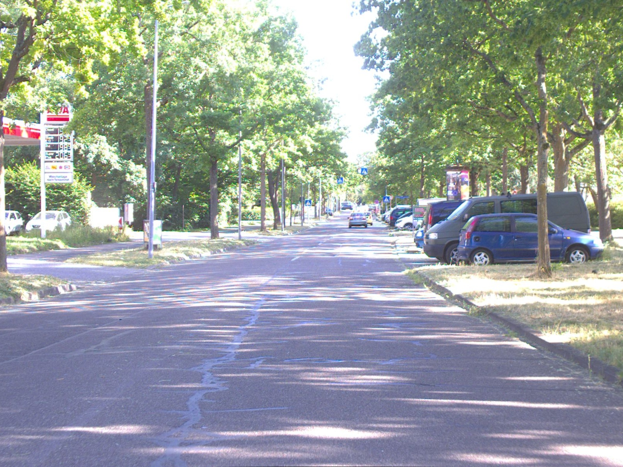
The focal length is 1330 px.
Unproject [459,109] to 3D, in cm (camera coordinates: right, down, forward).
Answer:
(658, -548, 5916)

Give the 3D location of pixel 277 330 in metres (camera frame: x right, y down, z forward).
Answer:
(-0.45, 1.27, 17.50)

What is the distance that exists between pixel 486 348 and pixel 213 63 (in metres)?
35.8

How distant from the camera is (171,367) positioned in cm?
1303

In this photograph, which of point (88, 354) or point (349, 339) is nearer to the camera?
point (88, 354)

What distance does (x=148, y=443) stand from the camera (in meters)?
8.77

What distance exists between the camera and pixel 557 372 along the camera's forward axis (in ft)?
42.4

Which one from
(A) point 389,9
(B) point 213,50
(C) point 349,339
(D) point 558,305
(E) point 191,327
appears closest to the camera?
(C) point 349,339

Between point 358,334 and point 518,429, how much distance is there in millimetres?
7360

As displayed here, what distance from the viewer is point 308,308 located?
69.6 feet

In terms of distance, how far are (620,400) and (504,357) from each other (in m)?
3.30

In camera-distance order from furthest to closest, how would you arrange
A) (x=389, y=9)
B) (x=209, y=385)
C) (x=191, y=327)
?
(x=389, y=9) → (x=191, y=327) → (x=209, y=385)

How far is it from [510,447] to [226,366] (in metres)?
4.96

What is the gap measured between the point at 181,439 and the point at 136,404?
1.66 metres

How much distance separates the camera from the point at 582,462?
812 cm

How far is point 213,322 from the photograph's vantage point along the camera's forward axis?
18.7 m

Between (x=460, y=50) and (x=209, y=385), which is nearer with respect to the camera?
(x=209, y=385)

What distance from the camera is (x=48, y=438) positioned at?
353 inches

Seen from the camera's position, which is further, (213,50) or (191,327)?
(213,50)

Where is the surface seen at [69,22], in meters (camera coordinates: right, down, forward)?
(-5.39, -4.67, 29.74)

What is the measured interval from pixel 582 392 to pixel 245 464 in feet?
14.6

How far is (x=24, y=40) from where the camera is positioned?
3282 centimetres

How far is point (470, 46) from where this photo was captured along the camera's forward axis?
92.2 feet
